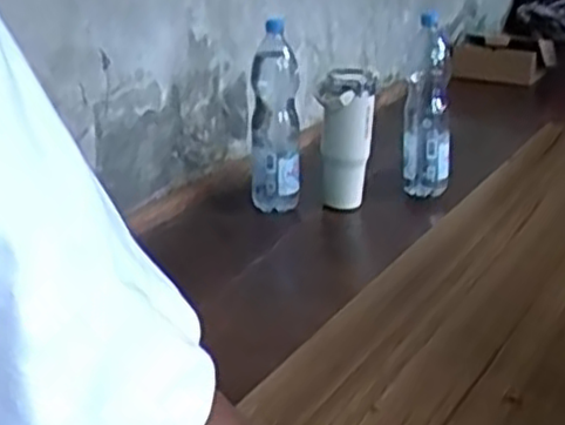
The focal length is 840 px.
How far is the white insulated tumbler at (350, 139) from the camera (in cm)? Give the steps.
Edges: (348, 68), (335, 210)
True span ≈ 26.2 cm
Span in the image = √((348 − 335)² + (210 − 68)²) = 143 px
Depth = focal length × true span ÷ span in the image = 840 × 26.2 ÷ 143 = 153.9 cm
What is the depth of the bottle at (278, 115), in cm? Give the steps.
Edges: (275, 17), (275, 211)
True span ≈ 35.5 cm
Span in the image = 211 − 17 = 194 px
Depth = focal length × true span ÷ span in the image = 840 × 35.5 ÷ 194 = 153.7 cm
